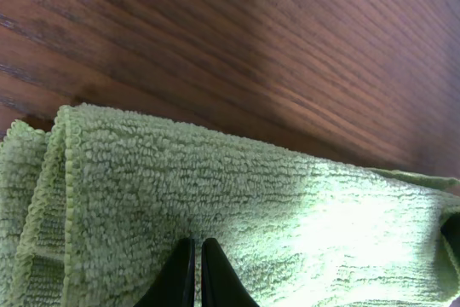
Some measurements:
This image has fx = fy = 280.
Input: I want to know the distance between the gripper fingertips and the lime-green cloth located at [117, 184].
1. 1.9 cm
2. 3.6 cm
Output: 2. 3.6 cm
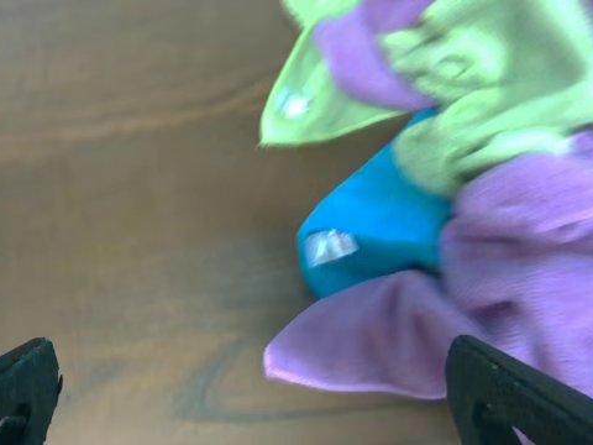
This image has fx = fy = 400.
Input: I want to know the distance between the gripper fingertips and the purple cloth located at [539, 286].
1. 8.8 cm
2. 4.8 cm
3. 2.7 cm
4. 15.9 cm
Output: 4. 15.9 cm
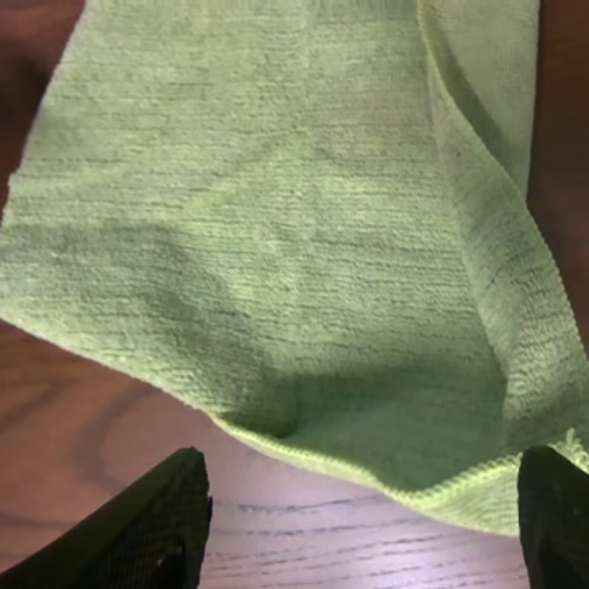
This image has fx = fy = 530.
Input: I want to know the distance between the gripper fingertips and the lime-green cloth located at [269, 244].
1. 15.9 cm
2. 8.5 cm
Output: 1. 15.9 cm
